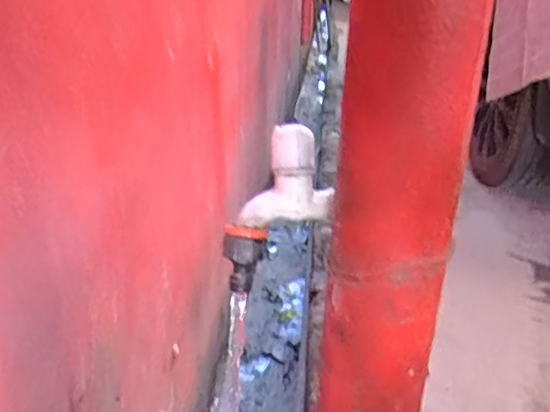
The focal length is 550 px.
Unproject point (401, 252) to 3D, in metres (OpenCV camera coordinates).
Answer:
(0.073, 0.027, 0.321)

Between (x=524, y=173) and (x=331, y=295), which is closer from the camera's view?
(x=331, y=295)

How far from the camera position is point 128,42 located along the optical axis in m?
0.704

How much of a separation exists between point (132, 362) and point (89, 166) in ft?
1.058

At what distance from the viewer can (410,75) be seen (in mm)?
286

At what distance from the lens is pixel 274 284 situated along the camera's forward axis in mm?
2137

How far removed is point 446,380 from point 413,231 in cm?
81.1

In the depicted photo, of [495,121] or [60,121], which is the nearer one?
[60,121]

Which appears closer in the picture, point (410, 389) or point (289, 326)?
point (410, 389)

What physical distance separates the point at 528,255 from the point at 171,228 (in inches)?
43.57

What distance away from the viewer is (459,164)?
0.310 metres

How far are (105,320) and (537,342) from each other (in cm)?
93.6

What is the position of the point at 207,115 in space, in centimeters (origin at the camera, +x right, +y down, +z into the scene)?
(-14.1, -19.0, 115.3)

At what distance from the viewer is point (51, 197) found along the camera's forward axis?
52.4 centimetres

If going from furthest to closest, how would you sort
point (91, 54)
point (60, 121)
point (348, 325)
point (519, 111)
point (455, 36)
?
point (519, 111) → point (91, 54) → point (60, 121) → point (348, 325) → point (455, 36)

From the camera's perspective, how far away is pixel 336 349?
36.2 cm

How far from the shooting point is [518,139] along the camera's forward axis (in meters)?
1.791

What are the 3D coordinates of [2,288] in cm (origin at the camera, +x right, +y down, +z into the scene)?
(-22.6, 6.8, 45.9)

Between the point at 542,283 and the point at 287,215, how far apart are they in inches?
50.63

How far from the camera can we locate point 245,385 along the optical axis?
5.281 ft

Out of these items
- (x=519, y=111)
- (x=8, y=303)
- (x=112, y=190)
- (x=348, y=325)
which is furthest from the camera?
(x=519, y=111)

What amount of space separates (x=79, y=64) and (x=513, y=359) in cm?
99.0

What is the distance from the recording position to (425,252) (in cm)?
32.3
